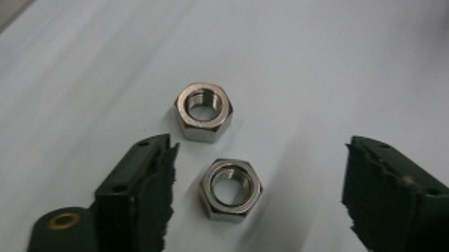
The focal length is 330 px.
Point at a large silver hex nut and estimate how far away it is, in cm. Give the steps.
Location: (226, 209)
Edges: (200, 190), (262, 190)
Apparent span = 262 - 200 = 62 px
True span ≈ 2.2 cm
Distance = focal length * true span / apparent span = 330 * 2.2 / 62 = 11.7 cm
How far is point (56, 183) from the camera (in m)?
0.12
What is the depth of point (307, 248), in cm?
12.3
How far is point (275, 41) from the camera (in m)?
0.16
